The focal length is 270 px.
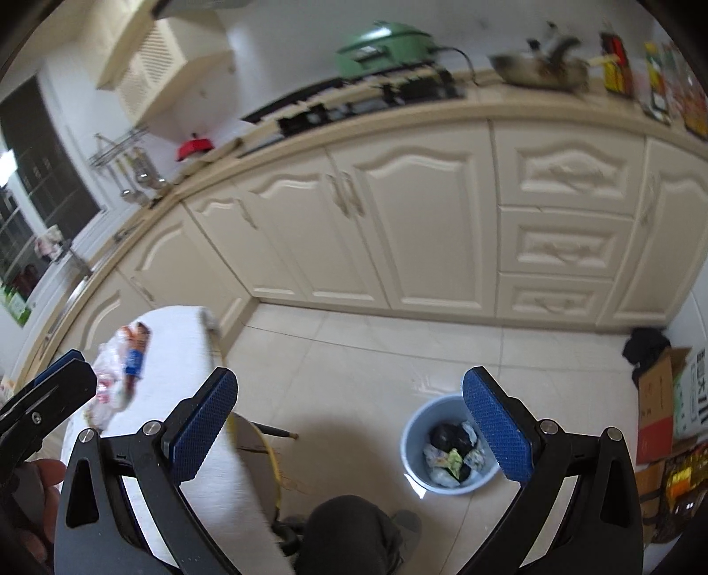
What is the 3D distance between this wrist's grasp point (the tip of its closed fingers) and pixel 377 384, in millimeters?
869

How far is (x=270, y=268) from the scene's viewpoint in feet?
3.752

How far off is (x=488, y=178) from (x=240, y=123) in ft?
4.358

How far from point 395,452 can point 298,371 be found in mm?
526

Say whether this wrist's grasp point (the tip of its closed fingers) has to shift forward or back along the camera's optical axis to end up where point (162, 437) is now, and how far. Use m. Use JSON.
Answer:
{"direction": "back", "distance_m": 0.071}

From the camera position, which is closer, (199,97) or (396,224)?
(396,224)

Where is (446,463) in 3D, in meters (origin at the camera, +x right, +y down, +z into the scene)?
(0.264, 0.461, 0.591)

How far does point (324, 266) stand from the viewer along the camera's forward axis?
39.33 inches

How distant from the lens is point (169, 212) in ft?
3.133

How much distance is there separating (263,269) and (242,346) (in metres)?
0.427

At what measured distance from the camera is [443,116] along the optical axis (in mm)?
455

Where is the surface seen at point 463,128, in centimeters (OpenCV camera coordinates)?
(24.2, -33.7, 45.9)

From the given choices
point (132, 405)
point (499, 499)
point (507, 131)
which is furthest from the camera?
point (499, 499)

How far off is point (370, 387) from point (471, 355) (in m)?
0.380

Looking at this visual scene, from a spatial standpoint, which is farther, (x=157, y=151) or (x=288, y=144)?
(x=157, y=151)

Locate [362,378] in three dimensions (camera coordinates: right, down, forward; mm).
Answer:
(54, 326, 977)

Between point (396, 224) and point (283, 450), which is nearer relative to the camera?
point (396, 224)

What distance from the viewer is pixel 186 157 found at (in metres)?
1.309

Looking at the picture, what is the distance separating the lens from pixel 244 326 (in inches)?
54.68

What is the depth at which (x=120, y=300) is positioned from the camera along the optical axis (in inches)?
31.11

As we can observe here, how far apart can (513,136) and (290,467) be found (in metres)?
1.151

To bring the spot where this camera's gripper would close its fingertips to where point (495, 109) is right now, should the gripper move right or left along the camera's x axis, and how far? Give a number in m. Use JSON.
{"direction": "right", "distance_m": 0.292}

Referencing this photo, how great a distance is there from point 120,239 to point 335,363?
48.21 inches

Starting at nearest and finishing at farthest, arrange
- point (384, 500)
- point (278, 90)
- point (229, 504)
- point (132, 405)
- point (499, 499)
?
point (229, 504) → point (132, 405) → point (499, 499) → point (384, 500) → point (278, 90)

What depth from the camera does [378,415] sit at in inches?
33.69

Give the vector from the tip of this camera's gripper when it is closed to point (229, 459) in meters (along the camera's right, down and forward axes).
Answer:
(-0.101, 0.106, 0.054)

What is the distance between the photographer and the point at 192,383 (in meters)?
0.259
